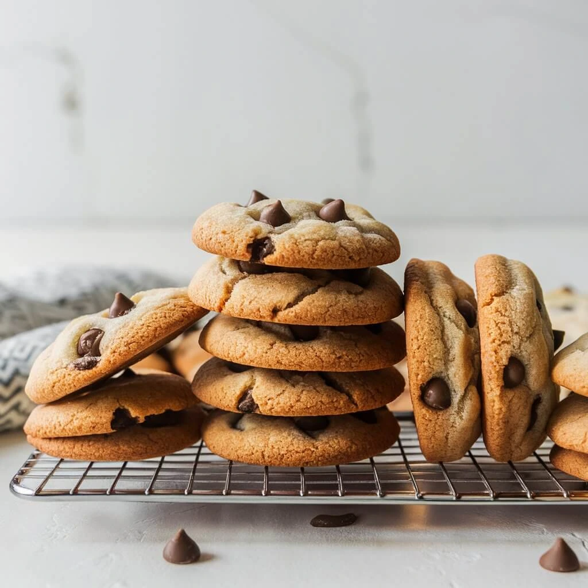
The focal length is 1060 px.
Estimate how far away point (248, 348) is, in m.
0.378
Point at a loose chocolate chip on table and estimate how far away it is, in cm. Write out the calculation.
Position in the image: (333, 520)
Edges: (310, 521), (357, 518)
Span in pixels = √((357 - 310)² + (521 - 518)²) = 47 px
Real span ≈ 1.6 cm
Distance = focal length · real span / span in pixels = 1060 · 1.6 / 47 = 36.1 cm
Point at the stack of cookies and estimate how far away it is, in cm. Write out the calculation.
Position in the image: (298, 333)
Edges: (287, 201), (308, 464)
Span in pixels = √((308 - 287)² + (464 - 201)²) = 264 px
Real span ≈ 9.6 cm
Distance = focal length · real span / span in pixels = 1060 · 9.6 / 264 = 38.5 cm
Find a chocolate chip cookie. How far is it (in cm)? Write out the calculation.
Position in the image: (294, 389)
Edges: (193, 387), (401, 391)
Span in pixels = √((401 - 193)² + (391 - 387)²) = 208 px
Real span ≈ 7.6 cm
Distance = focal length · real span / span in pixels = 1060 · 7.6 / 208 = 38.7 cm
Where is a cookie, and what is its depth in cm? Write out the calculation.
Position in the image: (296, 294)
Edges: (188, 287), (401, 301)
Span in pixels = √((401 - 188)² + (301 - 287)²) = 213 px
Real span ≈ 7.7 cm
Distance = focal length · real span / span in pixels = 1060 · 7.7 / 213 = 38.3 cm
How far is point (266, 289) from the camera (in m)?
0.378
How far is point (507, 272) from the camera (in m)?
0.389
